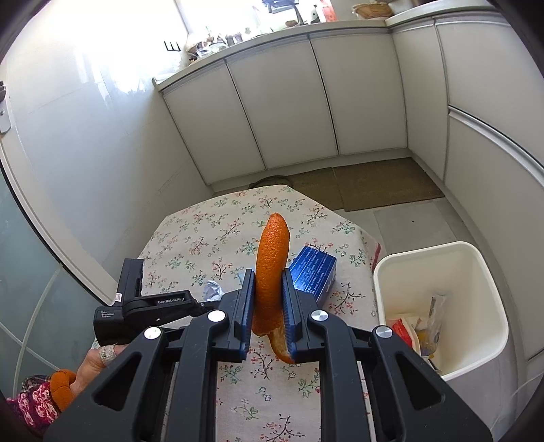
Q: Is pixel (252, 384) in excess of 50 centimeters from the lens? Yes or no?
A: no
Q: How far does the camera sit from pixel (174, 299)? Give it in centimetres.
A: Roughly 20.7 centimeters from the viewpoint.
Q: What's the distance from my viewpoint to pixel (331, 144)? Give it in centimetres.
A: Approximately 97.7 centimeters.
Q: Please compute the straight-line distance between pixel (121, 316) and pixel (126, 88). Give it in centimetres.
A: Around 98.9 centimeters.
